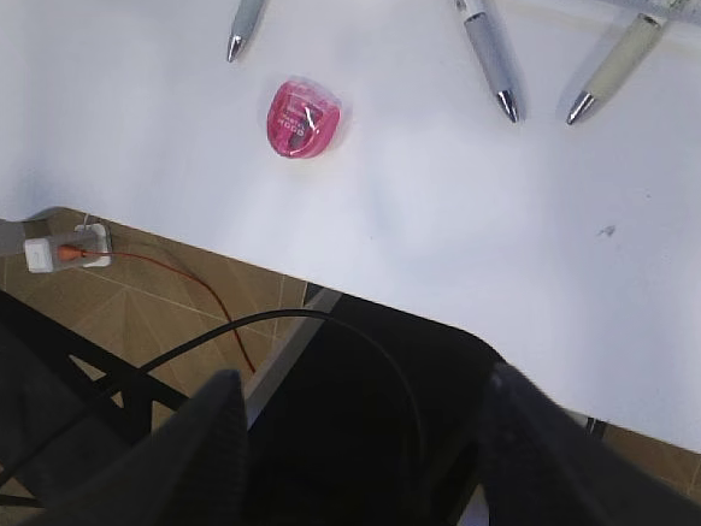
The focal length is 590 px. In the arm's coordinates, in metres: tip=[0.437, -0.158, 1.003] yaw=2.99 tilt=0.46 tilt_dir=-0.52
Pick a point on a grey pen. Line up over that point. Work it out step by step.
Grey pen: at (243, 18)
Where the gripper would land: (523, 212)
Offset right in the image ≈ -0.165 m
Offset up in the image ≈ 0.100 m
Image right, in the arm's axes = (cos(yaw), sin(yaw)) = (cos(2.99), sin(2.99)) = (-0.989, 0.151)
Image up, in the arm's axes = (-sin(yaw), cos(yaw)) = (-0.151, -0.989)
Move = offset right × image right + offset up × image up = -0.165 × (-0.989, 0.151) + 0.100 × (-0.151, -0.989) = (0.148, -0.124) m
New position = tip + move = (0.437, -0.158) + (0.148, -0.124) = (0.585, -0.282) m
Distance to move = √(0.148² + (-0.124)²) = 0.193 m
Lined up to begin with (within 0.02 m)? 0.193 ≥ 0.02, so no
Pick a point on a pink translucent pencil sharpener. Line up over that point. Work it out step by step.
Pink translucent pencil sharpener: at (305, 113)
Where the gripper would land: (523, 212)
Offset right in the image ≈ -0.120 m
Offset up in the image ≈ 0.048 m
Image right, in the arm's axes = (cos(yaw), sin(yaw)) = (cos(2.99), sin(2.99)) = (-0.989, 0.151)
Image up, in the arm's axes = (-sin(yaw), cos(yaw)) = (-0.151, -0.989)
Move = offset right × image right + offset up × image up = -0.120 × (-0.989, 0.151) + 0.048 × (-0.151, -0.989) = (0.111, -0.066) m
New position = tip + move = (0.437, -0.158) + (0.111, -0.066) = (0.548, -0.224) m
Distance to move = √(0.111² + (-0.066)²) = 0.129 m
Lined up to begin with (within 0.02 m)? 0.129 ≥ 0.02, so no
